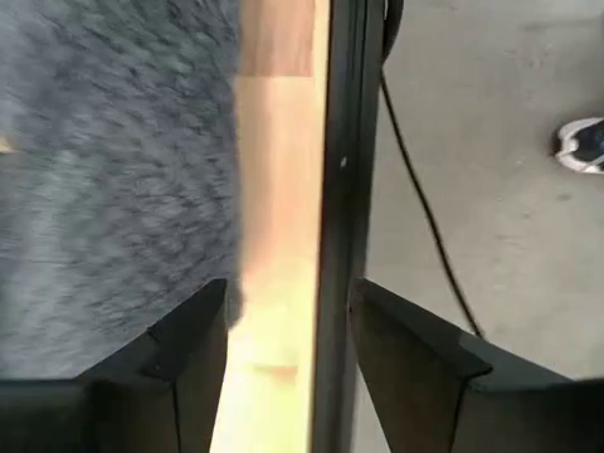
Input: What advance is still needed to bring the fingertips level with the cloth located at 44,174, in inches? Round it.
Output: 3
Input: Should the hand be moved left or right to match up with the cloth located at 44,174?
Output: left
